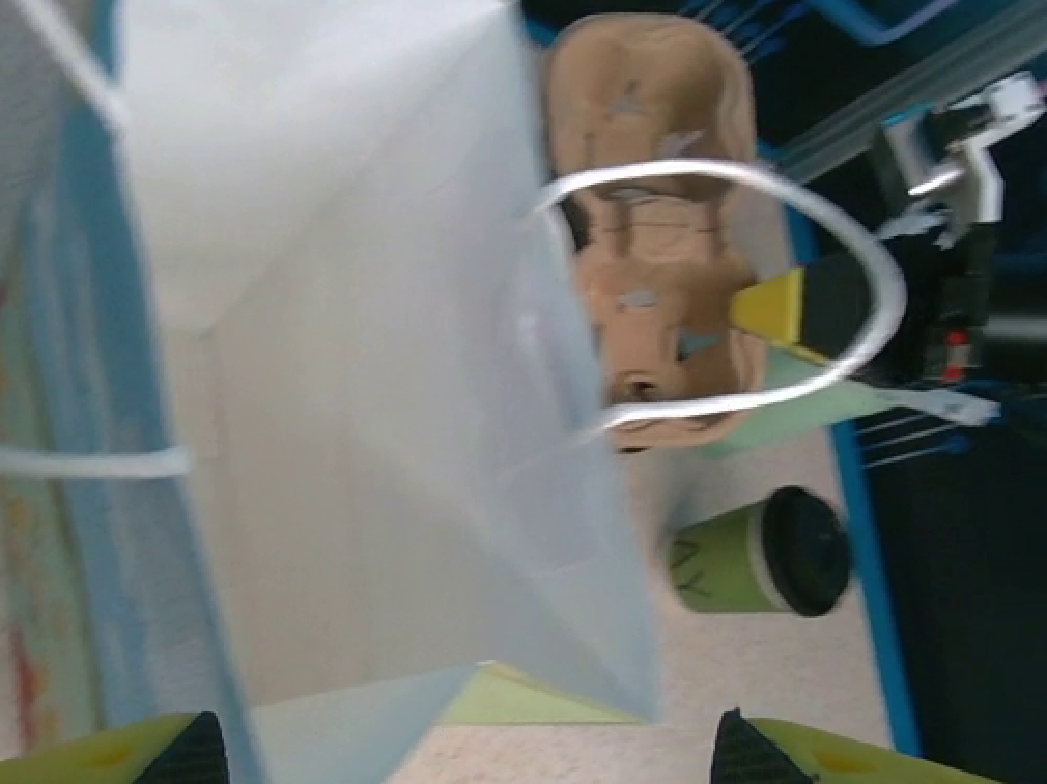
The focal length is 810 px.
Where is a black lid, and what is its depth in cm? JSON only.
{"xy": [805, 544], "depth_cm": 52.6}
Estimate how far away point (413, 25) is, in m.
0.229
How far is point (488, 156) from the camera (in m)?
0.242
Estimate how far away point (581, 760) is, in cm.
52.4
